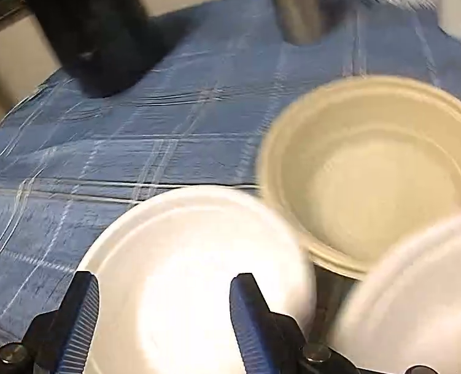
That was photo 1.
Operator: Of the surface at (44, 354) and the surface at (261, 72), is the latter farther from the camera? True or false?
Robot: true
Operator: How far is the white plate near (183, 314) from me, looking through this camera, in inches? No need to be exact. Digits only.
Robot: 8
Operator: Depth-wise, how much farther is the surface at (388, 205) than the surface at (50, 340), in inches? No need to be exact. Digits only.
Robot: 6
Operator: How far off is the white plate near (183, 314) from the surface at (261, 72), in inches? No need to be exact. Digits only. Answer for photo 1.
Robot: 12
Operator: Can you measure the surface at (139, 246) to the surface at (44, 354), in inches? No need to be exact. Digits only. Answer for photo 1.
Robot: 5
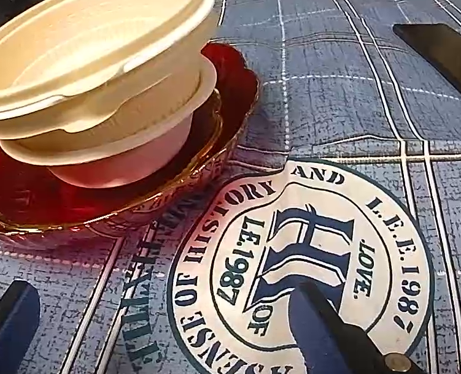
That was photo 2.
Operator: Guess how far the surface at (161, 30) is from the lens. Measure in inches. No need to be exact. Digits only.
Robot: 5
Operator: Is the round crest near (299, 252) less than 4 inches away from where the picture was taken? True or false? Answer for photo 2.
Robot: false
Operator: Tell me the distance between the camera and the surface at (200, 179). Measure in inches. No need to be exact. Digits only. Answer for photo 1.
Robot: 12
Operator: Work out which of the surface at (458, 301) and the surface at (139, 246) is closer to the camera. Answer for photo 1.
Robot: surface at (458, 301)
